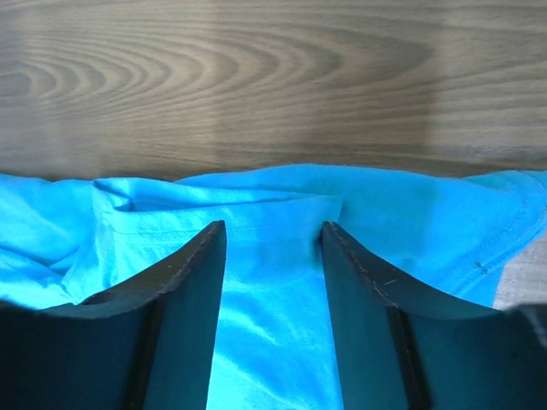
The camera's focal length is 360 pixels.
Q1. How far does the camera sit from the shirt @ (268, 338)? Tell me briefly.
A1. Looks like 18.2 cm.

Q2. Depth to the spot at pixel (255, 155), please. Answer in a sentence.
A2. I'd estimate 19.1 cm.

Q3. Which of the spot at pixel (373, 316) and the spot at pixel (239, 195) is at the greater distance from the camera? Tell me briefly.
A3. Looks like the spot at pixel (239, 195).

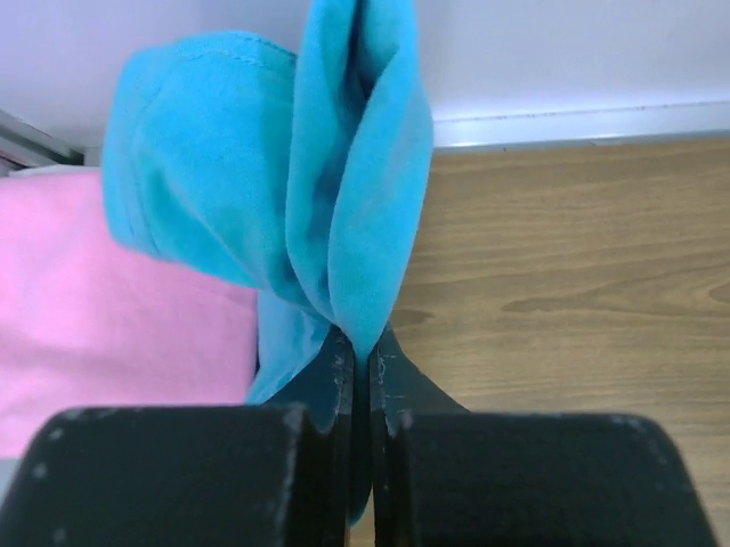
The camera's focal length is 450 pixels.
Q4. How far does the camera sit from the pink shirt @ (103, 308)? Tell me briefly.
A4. Looks like 29.6 cm.

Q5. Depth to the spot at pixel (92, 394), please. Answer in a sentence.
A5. I'd estimate 28.8 cm.

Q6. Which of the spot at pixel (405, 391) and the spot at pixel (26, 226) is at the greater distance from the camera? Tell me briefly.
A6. Looks like the spot at pixel (26, 226).

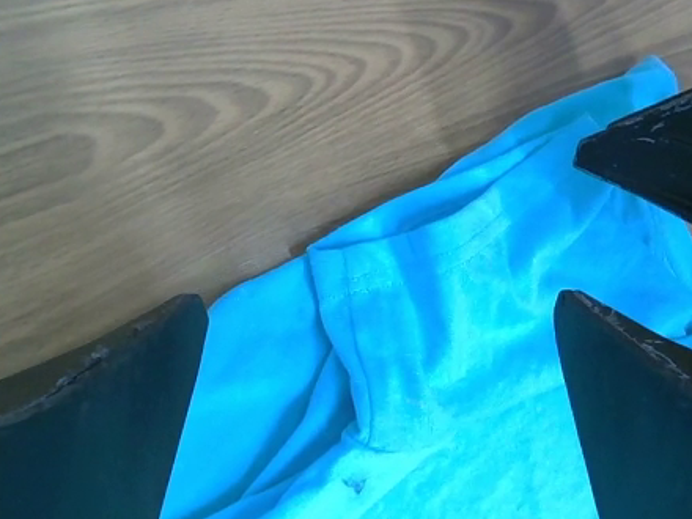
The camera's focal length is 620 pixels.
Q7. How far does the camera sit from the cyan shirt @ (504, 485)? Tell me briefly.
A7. Looks like 27.6 cm.

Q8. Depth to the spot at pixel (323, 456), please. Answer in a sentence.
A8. I'd estimate 21.7 cm.

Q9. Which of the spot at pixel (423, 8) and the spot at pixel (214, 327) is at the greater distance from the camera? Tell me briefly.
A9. Looks like the spot at pixel (423, 8).

